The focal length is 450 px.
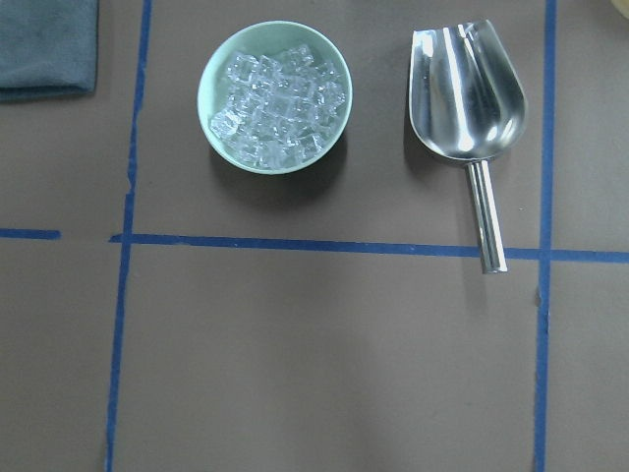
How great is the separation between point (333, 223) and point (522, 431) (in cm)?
25.3

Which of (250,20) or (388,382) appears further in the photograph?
(250,20)

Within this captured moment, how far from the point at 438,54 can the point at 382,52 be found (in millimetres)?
55

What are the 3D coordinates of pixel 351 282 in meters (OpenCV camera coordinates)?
(0.034, 0.046, 0.431)

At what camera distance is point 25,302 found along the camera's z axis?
1.524ft

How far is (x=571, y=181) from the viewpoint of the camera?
1.363 feet

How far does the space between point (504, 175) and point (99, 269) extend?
0.405 m

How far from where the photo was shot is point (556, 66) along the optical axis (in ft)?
1.390

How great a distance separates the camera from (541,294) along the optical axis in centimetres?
41.2

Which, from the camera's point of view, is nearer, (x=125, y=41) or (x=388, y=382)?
(x=388, y=382)

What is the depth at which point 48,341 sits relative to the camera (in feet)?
1.506

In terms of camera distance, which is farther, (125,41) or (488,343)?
(125,41)

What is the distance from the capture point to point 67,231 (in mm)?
465

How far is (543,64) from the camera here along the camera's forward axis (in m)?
0.425

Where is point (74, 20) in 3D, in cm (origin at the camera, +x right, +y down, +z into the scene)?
(-24.6, -21.9, 46.2)

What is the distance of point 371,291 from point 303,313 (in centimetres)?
6.9

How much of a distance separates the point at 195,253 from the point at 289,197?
0.109m

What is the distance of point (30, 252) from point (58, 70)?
18.7 centimetres

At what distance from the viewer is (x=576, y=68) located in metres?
0.422

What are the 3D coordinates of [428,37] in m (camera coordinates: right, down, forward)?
(0.104, -0.182, 0.421)

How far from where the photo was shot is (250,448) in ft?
1.413
